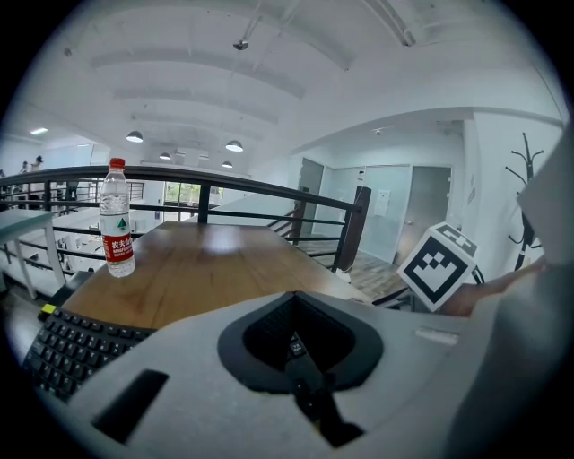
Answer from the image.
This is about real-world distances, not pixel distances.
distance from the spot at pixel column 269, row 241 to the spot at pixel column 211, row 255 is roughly 27 centimeters
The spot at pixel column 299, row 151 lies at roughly 300 centimeters from the camera.
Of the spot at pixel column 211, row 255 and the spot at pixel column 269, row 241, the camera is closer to the spot at pixel column 211, row 255.
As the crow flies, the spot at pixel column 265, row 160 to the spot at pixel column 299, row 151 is 186 centimeters.
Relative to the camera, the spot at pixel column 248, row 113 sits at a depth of 321 centimeters.
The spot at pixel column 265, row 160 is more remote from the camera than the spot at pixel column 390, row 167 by 175 centimeters.
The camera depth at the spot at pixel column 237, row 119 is 344 centimeters.
